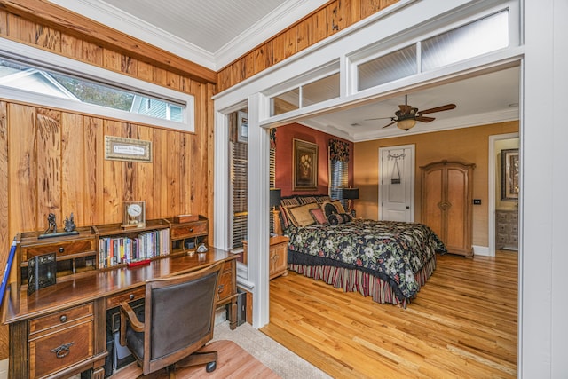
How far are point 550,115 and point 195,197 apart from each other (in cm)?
292

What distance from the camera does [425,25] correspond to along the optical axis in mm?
1456

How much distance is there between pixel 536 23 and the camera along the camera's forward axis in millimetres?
1116

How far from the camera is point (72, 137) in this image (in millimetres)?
2061

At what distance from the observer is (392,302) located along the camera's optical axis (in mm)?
2883

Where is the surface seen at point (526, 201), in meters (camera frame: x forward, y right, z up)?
(1.15, 1.15, -0.05)

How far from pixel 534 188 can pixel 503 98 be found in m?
4.16

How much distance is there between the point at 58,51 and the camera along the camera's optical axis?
1.99 metres

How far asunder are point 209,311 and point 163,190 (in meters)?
1.50

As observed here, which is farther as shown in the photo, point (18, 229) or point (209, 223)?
point (209, 223)

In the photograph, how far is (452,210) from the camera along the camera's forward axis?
499 centimetres

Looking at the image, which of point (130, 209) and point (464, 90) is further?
point (464, 90)

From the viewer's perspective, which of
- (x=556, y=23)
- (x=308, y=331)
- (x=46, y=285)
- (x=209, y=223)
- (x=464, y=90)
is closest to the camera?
(x=556, y=23)

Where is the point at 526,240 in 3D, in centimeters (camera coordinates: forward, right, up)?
(115, 115, -24)

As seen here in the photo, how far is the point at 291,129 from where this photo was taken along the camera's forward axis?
462cm

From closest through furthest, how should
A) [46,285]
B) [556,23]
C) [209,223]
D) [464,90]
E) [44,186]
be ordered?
[556,23] < [46,285] < [44,186] < [209,223] < [464,90]

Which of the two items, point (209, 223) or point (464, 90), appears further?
point (464, 90)

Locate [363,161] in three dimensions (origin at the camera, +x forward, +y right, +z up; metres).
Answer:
(6.46, 2.13, 0.76)

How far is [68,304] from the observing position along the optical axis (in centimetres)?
144

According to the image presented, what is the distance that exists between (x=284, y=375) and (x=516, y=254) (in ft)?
19.1

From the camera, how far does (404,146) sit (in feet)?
19.0

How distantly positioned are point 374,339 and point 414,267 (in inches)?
46.9

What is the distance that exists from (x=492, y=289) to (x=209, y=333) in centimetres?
369
